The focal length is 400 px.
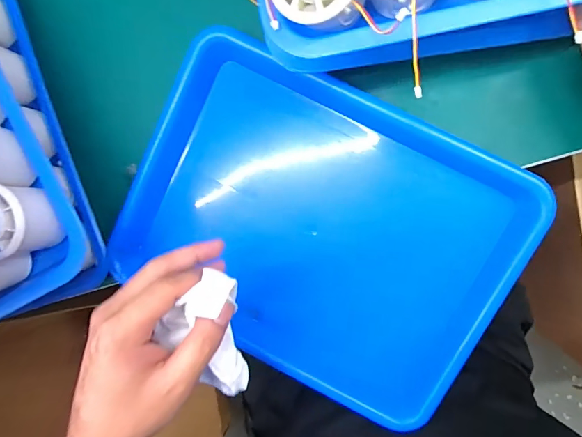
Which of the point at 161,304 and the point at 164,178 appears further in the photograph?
the point at 164,178

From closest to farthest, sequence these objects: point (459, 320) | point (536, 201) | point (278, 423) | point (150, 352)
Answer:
point (150, 352) → point (536, 201) → point (459, 320) → point (278, 423)

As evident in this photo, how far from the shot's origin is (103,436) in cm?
23.6

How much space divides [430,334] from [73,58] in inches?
17.57

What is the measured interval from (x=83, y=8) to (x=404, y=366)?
18.85 inches

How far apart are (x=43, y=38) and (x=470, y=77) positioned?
40.3cm

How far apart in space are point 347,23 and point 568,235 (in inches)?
21.59

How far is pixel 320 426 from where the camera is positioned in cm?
38.2

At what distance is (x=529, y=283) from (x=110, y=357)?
677 mm

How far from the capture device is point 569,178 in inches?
23.50

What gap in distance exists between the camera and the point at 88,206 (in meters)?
0.396

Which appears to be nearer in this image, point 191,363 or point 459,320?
point 191,363

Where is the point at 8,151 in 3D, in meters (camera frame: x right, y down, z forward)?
(-0.226, -0.053, 0.333)

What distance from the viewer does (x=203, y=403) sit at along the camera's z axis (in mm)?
632

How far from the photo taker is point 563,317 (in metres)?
0.634

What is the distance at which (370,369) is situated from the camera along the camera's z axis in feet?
1.195

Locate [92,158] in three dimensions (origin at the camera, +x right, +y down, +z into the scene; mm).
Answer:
(-202, -60, 418)

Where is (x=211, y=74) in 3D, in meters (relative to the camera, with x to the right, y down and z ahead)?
(-0.072, -0.131, 0.372)

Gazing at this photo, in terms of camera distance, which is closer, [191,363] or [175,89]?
[191,363]

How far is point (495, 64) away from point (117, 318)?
1.147 ft

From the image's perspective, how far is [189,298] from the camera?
26.2 centimetres

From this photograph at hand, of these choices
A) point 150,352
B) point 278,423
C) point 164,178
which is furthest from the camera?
point 278,423

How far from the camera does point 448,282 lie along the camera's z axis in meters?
0.357
